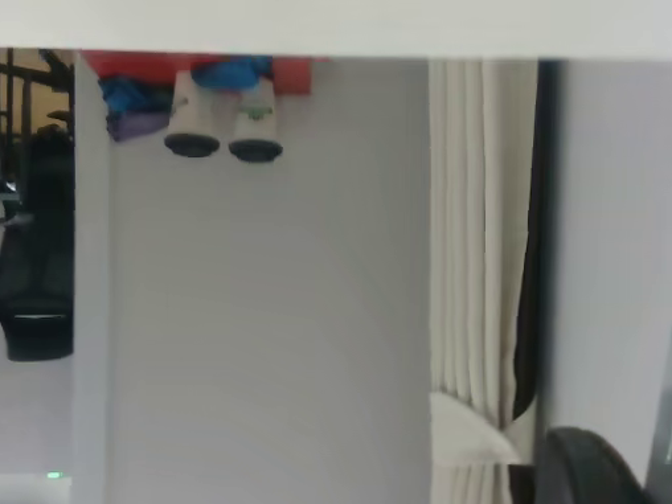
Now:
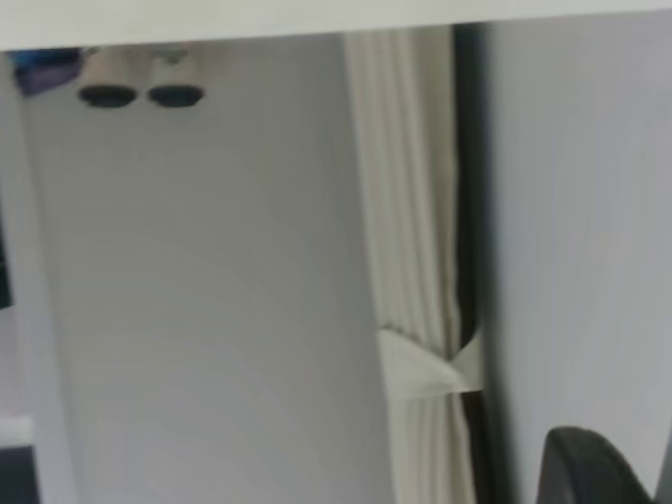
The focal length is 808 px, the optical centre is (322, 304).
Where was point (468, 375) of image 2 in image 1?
[519, 446]
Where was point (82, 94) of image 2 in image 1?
[169, 141]
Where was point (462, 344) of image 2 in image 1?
[515, 415]
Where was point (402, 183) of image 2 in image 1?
[470, 242]
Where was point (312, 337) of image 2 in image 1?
[362, 399]
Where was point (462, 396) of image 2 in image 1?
[510, 468]
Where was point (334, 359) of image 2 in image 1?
[381, 423]
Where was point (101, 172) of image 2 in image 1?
[175, 218]
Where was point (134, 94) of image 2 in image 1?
[217, 144]
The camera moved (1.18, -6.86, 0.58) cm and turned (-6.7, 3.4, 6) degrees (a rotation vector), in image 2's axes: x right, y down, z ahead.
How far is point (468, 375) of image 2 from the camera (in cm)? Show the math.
Match in image 1: (519, 446)
Lens distortion: small
Corrected for the turn = (519, 446) rotated by (6.7, -3.4, -6) degrees = (475, 331)
Disparity in y = 331 − 375 = -44 px
Pixels from centre = 331 − 304 = 27 px
Depth = (focal length × move down − pixels from centre × move ahead) ÷ disparity = (808 × (-6.86) − 27 × 0.58) ÷ (-44) = (-5542.88 − 15.66) ÷ (-44) = -5558.54 ÷ (-44) = 126.3 cm
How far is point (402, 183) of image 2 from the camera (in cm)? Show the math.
Match in image 1: (470, 242)
Lens distortion: small
Corrected for the turn = (470, 242) rotated by (6.7, -3.4, -6) degrees = (411, 134)
Disparity in y = 134 − 183 = -49 px
Pixels from centre = 134 − 304 = -170 px
Depth = (focal length × move down − pixels from centre × move ahead) ÷ disparity = (808 × (-6.86) − (-170) × 0.58) ÷ (-49) = (-5542.88 − (-98.6)) ÷ (-49) = -5444.28 ÷ (-49) = 111.1 cm
